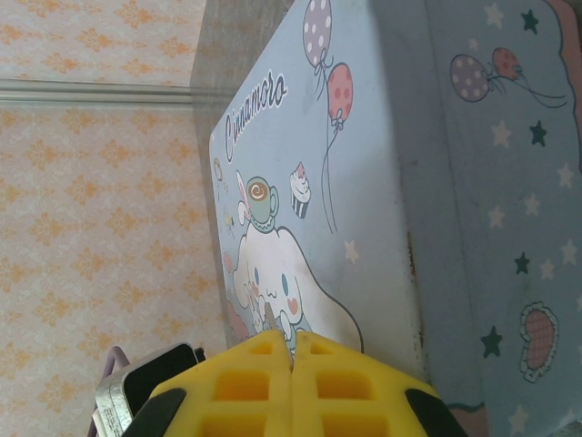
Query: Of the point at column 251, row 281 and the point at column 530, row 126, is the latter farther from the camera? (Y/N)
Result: N
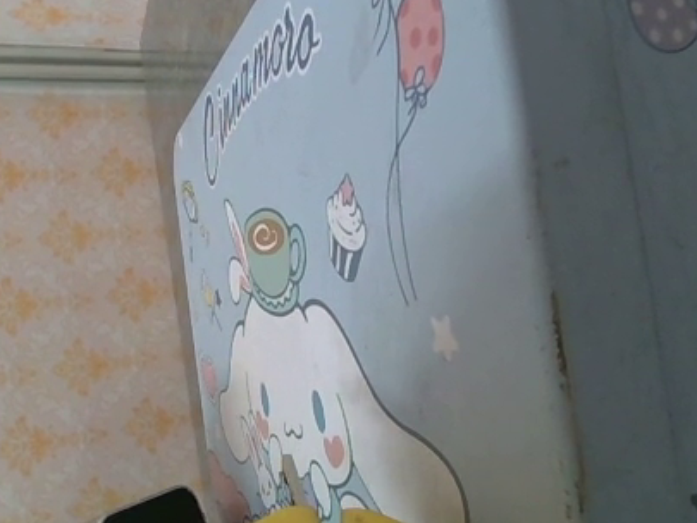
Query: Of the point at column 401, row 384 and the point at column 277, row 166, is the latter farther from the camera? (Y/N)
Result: Y
